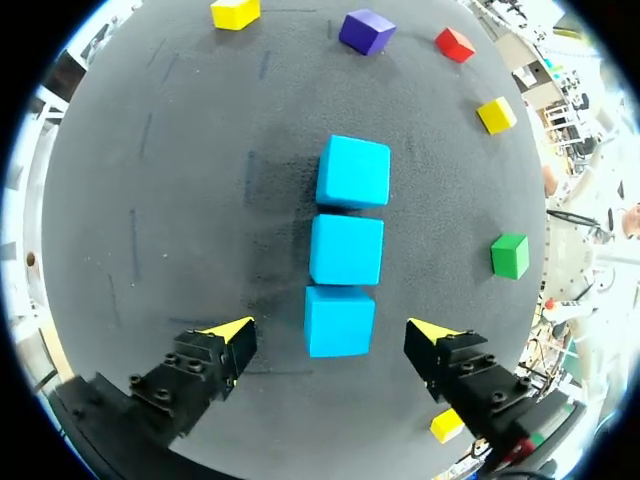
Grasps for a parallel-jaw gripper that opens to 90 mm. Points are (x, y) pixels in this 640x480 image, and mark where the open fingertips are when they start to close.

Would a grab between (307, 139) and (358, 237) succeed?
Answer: No

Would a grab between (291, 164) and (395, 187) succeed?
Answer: Yes

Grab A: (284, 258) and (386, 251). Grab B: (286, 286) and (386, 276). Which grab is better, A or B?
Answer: A

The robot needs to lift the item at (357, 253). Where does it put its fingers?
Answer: [[289, 245], [383, 248]]

